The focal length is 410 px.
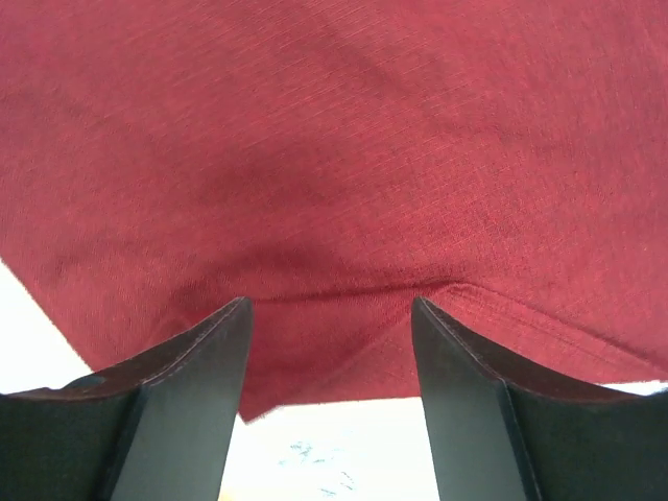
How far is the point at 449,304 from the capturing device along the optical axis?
24.1 cm

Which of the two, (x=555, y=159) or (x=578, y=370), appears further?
(x=578, y=370)

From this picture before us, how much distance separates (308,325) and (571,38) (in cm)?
20.8

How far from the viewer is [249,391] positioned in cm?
24.3

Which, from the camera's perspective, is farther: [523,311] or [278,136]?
[523,311]

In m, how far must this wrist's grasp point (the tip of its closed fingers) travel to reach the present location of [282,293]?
0.085

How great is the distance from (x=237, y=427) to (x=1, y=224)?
169 millimetres

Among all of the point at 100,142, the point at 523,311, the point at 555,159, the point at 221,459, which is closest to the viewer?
the point at 221,459

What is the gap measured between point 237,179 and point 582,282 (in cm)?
21.1

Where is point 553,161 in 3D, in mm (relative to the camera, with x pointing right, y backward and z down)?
(122, -226, -52)

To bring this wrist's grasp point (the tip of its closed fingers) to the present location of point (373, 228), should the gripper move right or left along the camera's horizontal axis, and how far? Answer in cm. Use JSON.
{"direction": "right", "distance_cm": 2.3}

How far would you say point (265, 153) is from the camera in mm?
210

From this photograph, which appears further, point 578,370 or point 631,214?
point 578,370

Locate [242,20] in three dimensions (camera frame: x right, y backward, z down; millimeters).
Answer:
(-44, -194, -112)

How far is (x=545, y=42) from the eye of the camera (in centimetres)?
21.0

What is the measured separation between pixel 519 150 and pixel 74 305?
256 millimetres

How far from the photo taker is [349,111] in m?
0.209

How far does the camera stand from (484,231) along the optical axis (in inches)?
9.15

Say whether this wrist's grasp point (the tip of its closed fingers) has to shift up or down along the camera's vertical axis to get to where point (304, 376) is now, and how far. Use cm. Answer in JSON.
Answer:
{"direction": "down", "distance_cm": 5.3}

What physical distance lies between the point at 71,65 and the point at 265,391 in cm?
19.8

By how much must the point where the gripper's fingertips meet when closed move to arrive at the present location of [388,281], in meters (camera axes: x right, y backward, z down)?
(0.032, -0.085, -0.004)

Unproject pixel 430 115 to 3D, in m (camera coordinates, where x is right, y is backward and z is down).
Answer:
(0.050, -0.213, -0.073)

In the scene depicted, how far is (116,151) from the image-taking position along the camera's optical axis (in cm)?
20.3

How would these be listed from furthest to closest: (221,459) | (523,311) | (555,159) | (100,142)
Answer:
(523,311) → (555,159) → (100,142) → (221,459)

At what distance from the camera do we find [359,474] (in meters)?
0.265

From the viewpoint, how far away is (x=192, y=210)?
0.214 m

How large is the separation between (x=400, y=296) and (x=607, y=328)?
13.8cm
